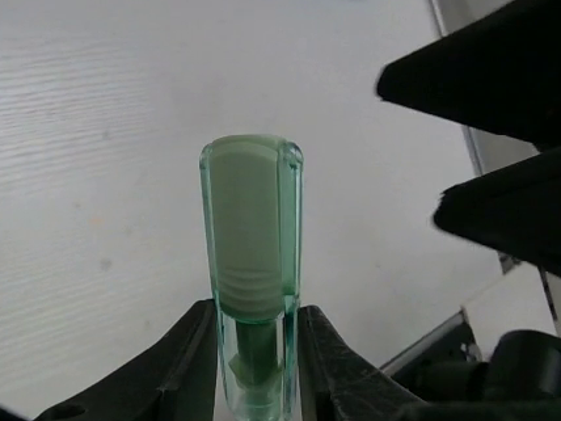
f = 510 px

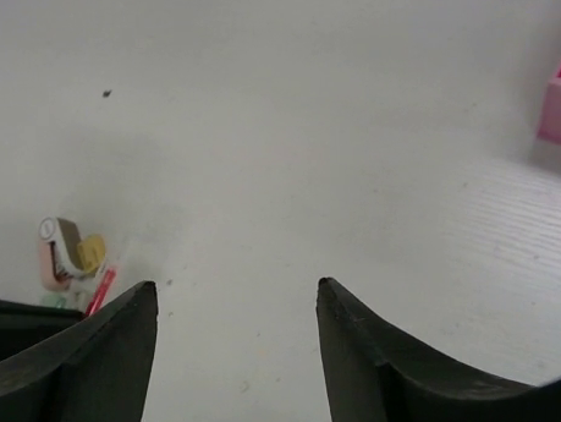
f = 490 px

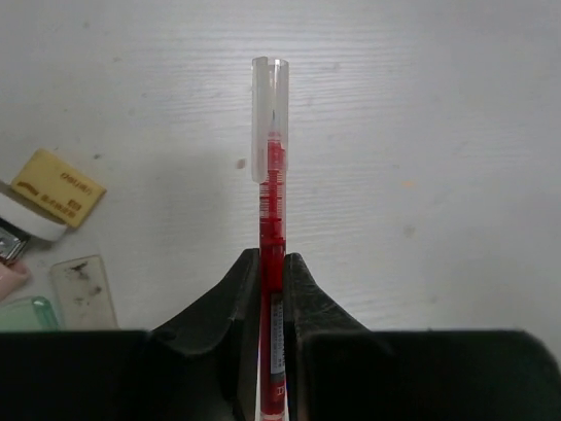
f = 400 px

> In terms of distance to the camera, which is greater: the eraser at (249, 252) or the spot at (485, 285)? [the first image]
The spot at (485, 285).
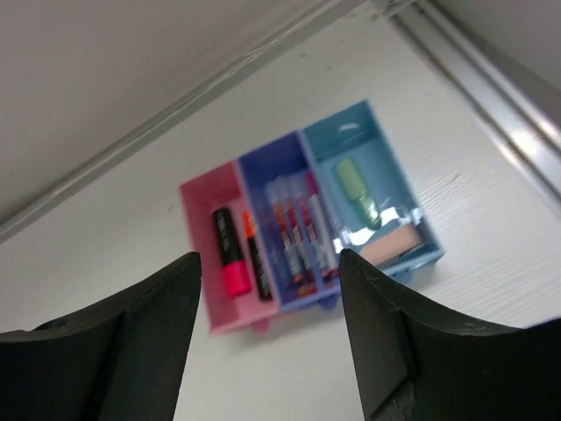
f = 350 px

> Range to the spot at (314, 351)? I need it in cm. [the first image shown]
10.2 centimetres.
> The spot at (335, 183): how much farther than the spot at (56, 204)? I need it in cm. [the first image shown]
15.7 centimetres.
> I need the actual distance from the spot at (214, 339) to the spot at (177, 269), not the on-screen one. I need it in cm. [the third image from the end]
6.8 centimetres.
